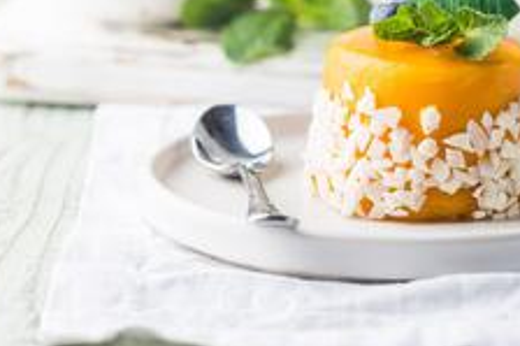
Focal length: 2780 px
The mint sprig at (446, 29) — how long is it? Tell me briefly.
1.6 inches.
